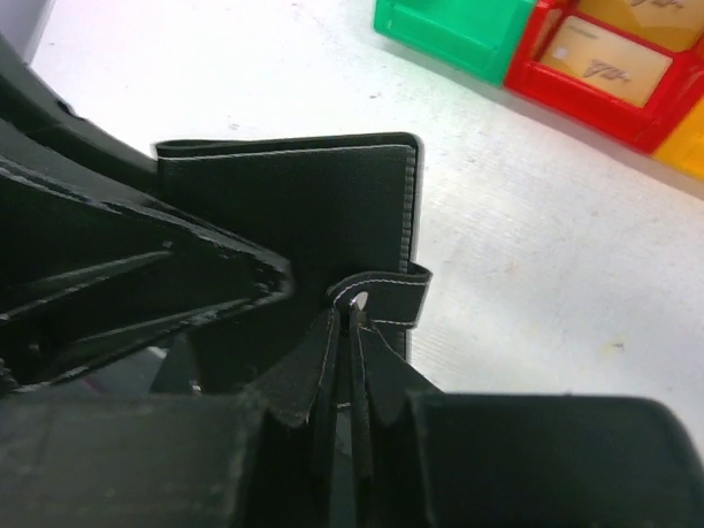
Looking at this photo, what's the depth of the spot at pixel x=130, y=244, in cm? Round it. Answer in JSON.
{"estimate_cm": 12}
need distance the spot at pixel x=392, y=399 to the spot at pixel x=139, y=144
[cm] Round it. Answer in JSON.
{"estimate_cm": 49}
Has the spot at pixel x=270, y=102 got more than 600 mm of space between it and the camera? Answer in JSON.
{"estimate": false}
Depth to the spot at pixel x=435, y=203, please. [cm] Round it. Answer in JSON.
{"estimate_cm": 39}
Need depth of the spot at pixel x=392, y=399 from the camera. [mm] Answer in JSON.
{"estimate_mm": 76}
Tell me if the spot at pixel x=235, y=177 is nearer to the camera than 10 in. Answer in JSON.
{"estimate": true}
